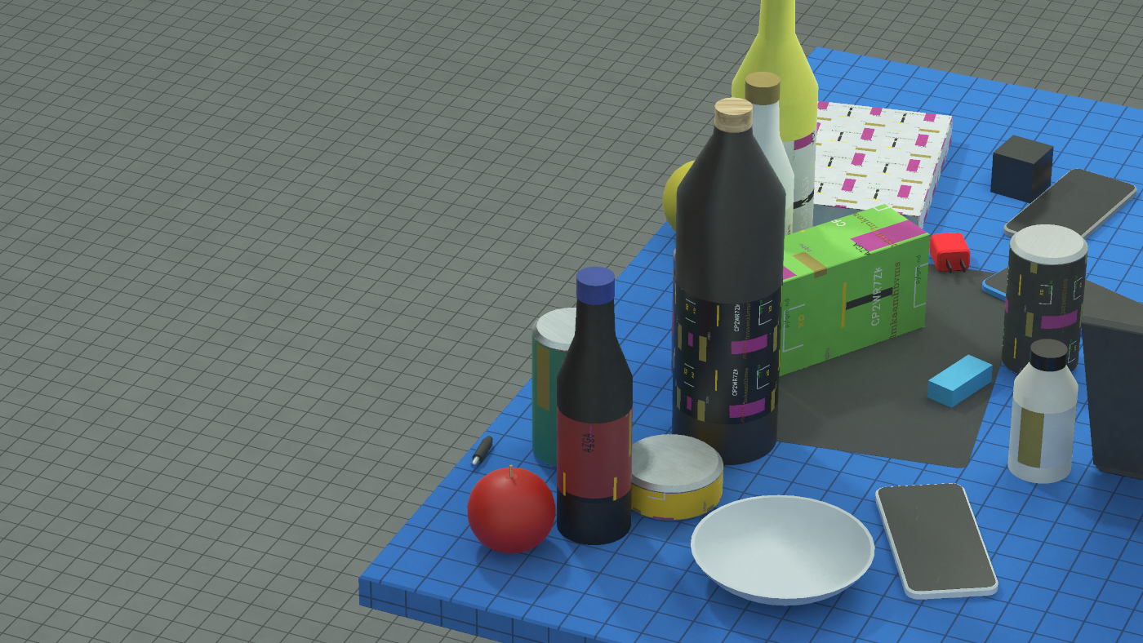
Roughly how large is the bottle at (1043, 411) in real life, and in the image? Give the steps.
True size ≈ 12.1 cm
Edges: (1038, 482), (1049, 340)
Size in the image = √((1049 - 1038)² + (482 - 340)²) = 142 px
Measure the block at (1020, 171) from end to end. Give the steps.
True size ≈ 5.8 cm
Edges: (1013, 198), (1030, 139)
Size in the image = √((1030 - 1013)² + (198 - 139)²) = 61 px
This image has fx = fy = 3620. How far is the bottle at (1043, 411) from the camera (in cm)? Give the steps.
Depth = focal length × true size / size in the image = 3620 × 12.1 / 142 = 308.5 cm
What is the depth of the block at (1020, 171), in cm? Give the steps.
Depth = focal length × true size / size in the image = 3620 × 5.8 / 61 = 344.2 cm
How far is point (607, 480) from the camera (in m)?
2.86
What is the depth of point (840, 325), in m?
3.13
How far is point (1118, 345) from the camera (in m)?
2.82
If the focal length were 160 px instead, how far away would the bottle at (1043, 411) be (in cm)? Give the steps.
Depth = focal length × true size / size in the image = 160 × 12.1 / 142 = 13.6 cm
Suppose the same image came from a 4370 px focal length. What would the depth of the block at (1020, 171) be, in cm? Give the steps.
Depth = focal length × true size / size in the image = 4370 × 5.8 / 61 = 415.5 cm
